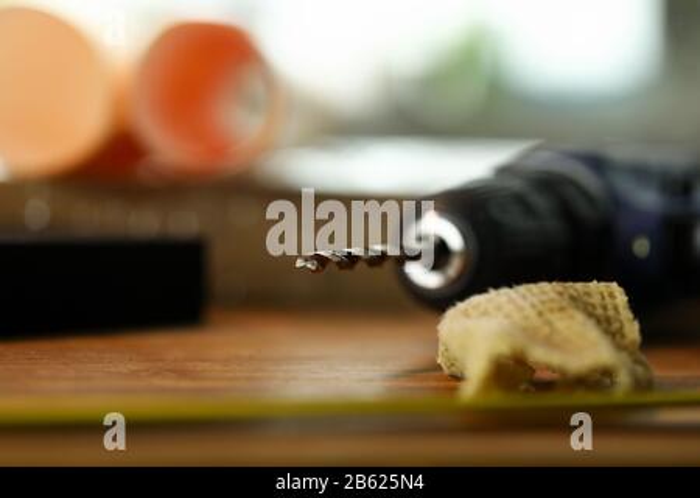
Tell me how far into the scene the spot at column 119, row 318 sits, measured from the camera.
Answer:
0.762 m.
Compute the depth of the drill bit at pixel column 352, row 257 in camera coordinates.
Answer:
0.621 m.
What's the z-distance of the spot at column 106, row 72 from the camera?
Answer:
0.897 m.
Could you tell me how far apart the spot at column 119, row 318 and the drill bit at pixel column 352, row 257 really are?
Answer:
0.178 m.
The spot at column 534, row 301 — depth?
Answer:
0.602 m.
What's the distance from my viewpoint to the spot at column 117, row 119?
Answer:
0.916 m.
